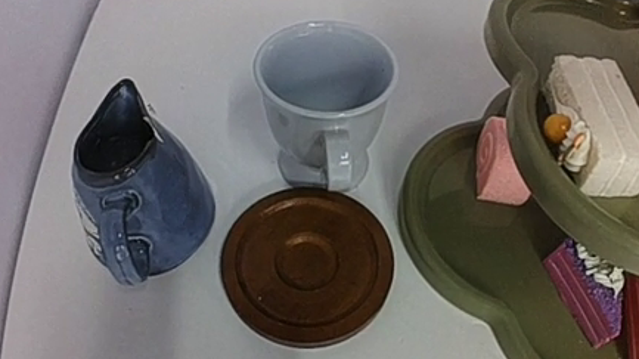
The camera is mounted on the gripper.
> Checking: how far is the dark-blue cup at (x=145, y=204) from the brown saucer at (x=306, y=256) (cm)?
~10.7 centimeters
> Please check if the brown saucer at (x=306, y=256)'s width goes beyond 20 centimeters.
No
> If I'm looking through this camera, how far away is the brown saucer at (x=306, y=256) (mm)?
I'd estimate 320 millimeters.
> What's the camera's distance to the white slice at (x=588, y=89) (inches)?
The camera is 8.1 inches from the white slice at (x=588, y=89).
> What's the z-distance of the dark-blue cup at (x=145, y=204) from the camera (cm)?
That's 26.7 centimeters.
